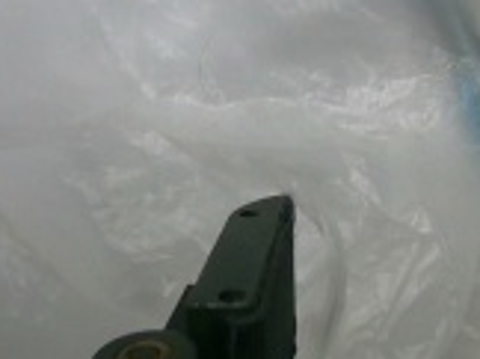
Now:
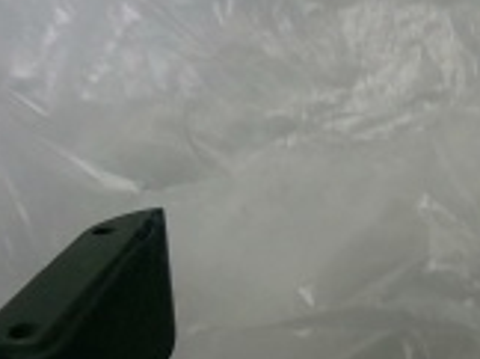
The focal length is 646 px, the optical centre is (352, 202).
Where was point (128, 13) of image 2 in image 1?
[229, 61]
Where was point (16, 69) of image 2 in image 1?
[117, 106]
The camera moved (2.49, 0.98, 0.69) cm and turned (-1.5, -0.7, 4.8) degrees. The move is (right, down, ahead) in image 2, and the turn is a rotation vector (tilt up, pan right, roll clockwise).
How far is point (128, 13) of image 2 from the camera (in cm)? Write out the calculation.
Same point in image 1: (229, 61)
Lens distortion: small
Corrected for the turn = (229, 61) rotated by (1.5, 0.7, -4.8) degrees = (224, 54)
Disparity in x = 224 - 128 = 96 px
Pixels from centre = 224 - 352 = -128 px
Depth = (focal length * move right - pixels from centre * move ahead) / disparity = (646 * 2.49 - (-128) * 0.69) / 96 = (1608.54 - (-88.32)) / 96 = 1696.86 / 96 = 17.7 cm
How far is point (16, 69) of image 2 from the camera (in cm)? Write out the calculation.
Same point in image 1: (117, 106)
Lens distortion: small
Corrected for the turn = (117, 106) rotated by (1.5, 0.7, -4.8) degrees = (117, 109)
Disparity in x = 117 - 16 = 101 px
Pixels from centre = 117 - 352 = -235 px
Depth = (focal length * move right - pixels from centre * move ahead) / disparity = (646 * 2.49 - (-235) * 0.69) / 101 = (1608.54 - (-162.15)) / 101 = 1770.69 / 101 = 17.5 cm
